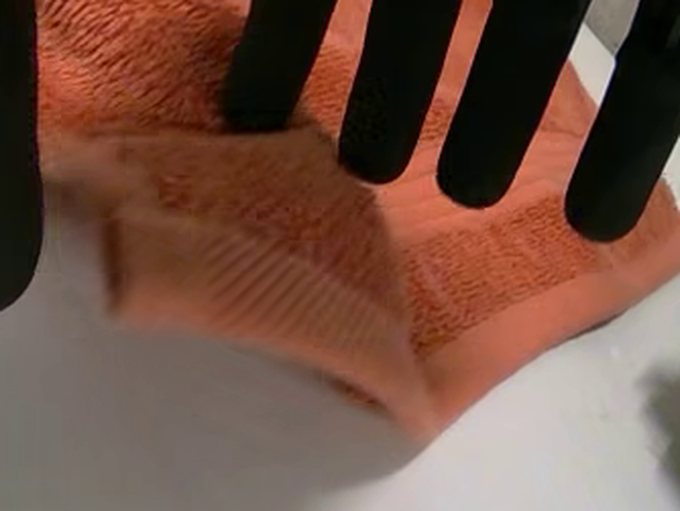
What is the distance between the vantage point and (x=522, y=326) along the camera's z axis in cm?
22.5

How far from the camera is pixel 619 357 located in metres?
0.27

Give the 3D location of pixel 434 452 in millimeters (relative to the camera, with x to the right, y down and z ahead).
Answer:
(20, 43, 173)

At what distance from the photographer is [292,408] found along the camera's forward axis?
0.503ft

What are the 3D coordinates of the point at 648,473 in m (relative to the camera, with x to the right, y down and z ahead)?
(0.088, 0.063, 0.229)

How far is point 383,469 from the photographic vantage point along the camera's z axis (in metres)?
0.16

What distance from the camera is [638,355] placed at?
27.6 cm

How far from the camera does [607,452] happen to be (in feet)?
0.72

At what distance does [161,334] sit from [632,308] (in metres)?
0.21

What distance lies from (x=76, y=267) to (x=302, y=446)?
5.3cm

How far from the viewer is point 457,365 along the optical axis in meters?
0.20

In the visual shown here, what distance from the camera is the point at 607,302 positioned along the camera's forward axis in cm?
27.2
